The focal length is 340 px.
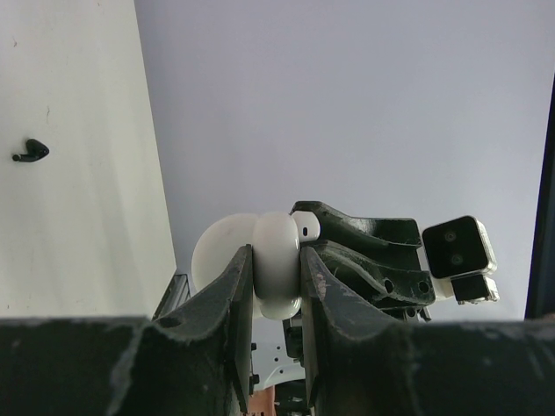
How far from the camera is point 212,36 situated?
698 millimetres

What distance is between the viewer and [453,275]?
246 millimetres

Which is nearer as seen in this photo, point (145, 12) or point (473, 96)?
point (145, 12)

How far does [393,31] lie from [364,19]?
6.8 cm

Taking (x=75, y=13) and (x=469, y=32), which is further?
(x=469, y=32)

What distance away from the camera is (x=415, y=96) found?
2.488 feet

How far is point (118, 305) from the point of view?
42.5cm

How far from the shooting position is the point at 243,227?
0.16 meters

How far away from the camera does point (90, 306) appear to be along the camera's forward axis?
35.4cm

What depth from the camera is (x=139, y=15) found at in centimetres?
67.8

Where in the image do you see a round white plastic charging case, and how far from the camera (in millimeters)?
(277,235), 141 millimeters

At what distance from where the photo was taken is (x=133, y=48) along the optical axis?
0.58m

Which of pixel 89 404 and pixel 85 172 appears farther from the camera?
pixel 85 172

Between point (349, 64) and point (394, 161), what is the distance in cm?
23.8

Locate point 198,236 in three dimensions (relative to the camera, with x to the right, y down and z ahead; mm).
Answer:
(-183, 66, 794)

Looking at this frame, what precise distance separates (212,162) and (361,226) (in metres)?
0.60

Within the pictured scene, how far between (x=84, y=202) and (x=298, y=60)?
533 millimetres

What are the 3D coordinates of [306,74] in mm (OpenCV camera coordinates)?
(61, -286, 729)
